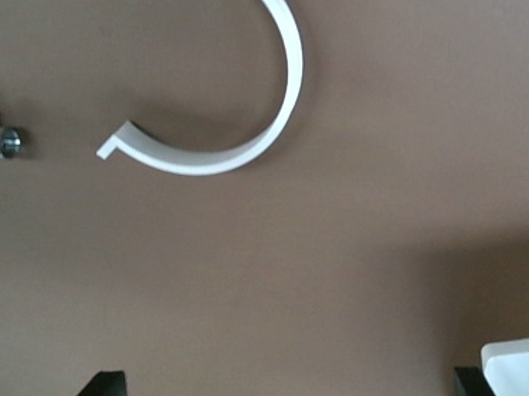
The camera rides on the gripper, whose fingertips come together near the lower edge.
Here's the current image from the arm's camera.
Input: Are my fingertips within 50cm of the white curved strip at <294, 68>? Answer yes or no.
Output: yes
